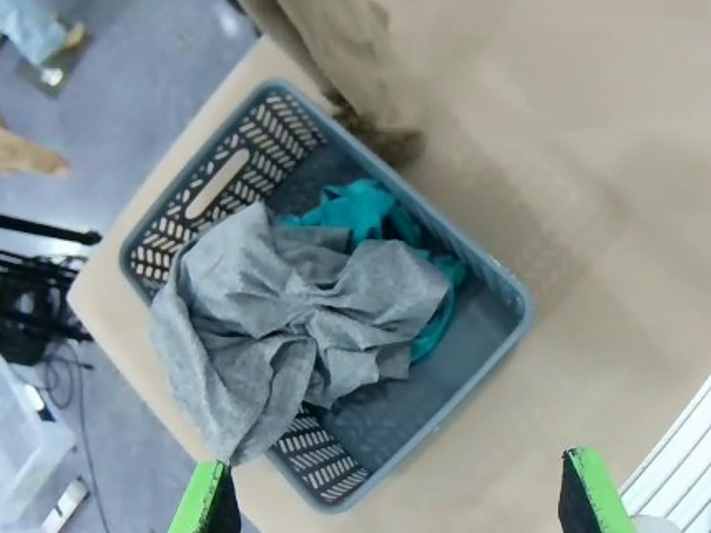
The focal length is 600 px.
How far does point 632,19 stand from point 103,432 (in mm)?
1734

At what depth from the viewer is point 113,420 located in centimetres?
168.0

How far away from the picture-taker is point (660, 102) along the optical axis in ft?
1.687

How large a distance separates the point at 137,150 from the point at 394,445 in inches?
62.11

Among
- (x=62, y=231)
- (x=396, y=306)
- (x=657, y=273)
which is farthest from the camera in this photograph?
(x=62, y=231)

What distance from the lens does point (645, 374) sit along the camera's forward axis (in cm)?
48.1

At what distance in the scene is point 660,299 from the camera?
0.488m

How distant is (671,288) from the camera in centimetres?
48.6

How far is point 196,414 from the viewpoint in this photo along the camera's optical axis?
0.443 metres

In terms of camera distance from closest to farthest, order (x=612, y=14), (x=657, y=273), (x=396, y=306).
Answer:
(x=396, y=306) < (x=657, y=273) < (x=612, y=14)

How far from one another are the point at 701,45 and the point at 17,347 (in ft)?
6.509

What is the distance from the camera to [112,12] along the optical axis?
6.519ft

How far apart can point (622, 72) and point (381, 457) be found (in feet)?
1.435

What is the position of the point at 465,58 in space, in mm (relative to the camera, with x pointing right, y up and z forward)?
(112, 212, 585)

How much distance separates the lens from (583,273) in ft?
1.687

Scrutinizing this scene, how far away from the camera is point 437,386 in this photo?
1.749 feet

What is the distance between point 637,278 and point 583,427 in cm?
14.1

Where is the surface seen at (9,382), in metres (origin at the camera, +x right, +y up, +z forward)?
(-1.088, -0.361, 1.655)

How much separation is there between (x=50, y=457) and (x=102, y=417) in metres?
0.226

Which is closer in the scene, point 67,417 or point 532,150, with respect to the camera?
point 532,150

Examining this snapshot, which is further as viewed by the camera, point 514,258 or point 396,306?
point 514,258

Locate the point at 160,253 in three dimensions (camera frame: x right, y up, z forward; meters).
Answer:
(-0.186, 0.013, 0.556)

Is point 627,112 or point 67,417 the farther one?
point 67,417
